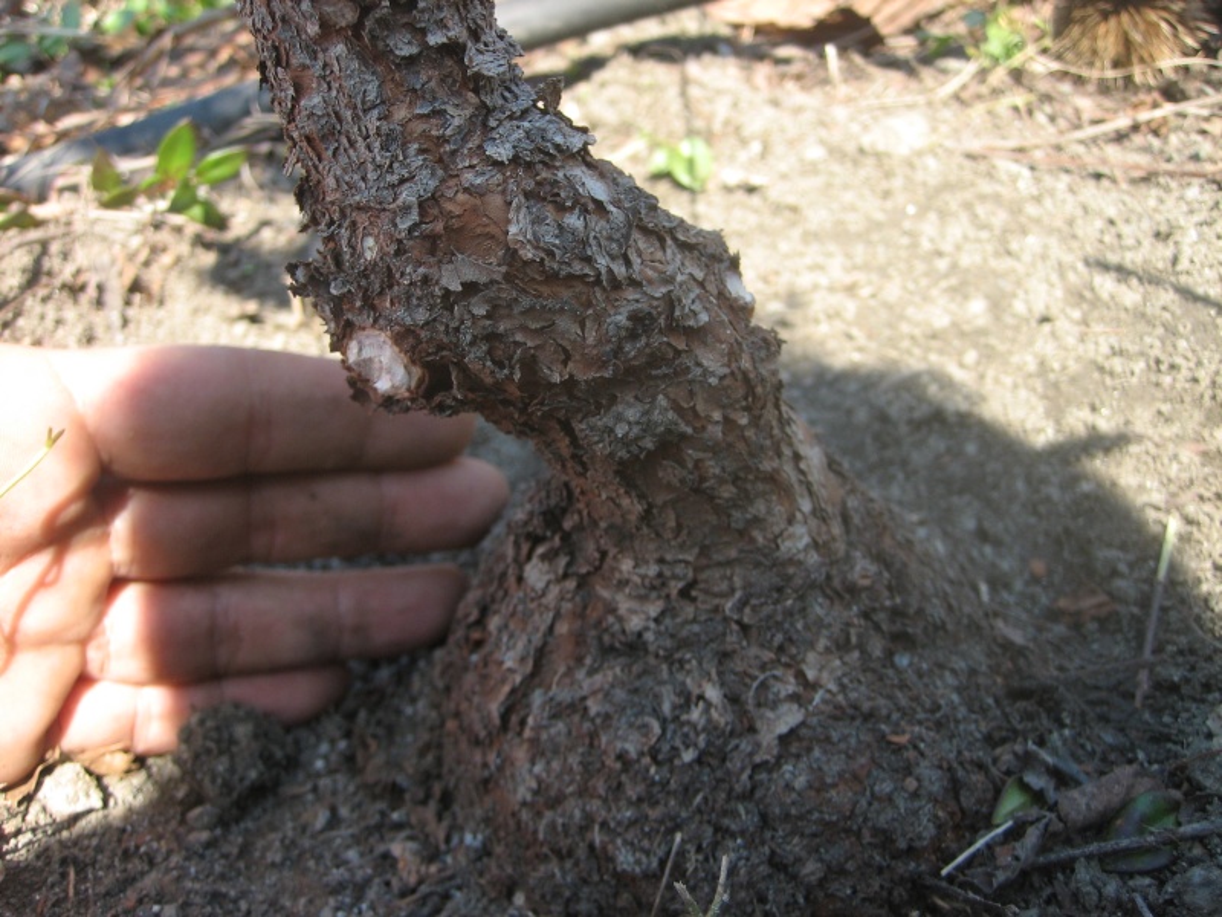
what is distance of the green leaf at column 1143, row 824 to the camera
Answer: 22.7 cm.
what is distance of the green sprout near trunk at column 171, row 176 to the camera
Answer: 36.1 cm.
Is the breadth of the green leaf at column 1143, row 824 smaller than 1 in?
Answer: yes
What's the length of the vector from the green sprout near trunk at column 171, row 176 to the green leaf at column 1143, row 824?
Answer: I'd say 30.0 cm.
